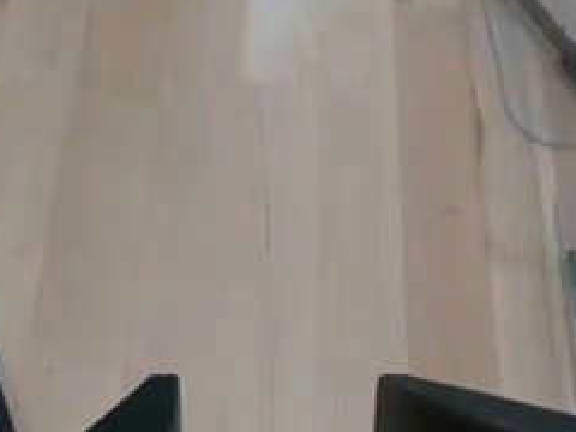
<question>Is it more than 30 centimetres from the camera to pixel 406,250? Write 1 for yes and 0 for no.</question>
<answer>1</answer>
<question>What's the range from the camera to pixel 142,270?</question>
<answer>Approximately 39.2 centimetres.</answer>
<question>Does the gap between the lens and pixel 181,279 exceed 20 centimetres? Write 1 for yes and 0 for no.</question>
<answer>1</answer>
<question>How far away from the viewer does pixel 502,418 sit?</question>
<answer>About 8.1 centimetres.</answer>
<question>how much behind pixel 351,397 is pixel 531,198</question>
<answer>Pixel 531,198 sits 8.5 centimetres further back.</answer>
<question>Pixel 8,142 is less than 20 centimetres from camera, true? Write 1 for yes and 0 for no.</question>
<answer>0</answer>
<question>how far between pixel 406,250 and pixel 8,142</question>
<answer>Straight line: 22.3 centimetres.</answer>
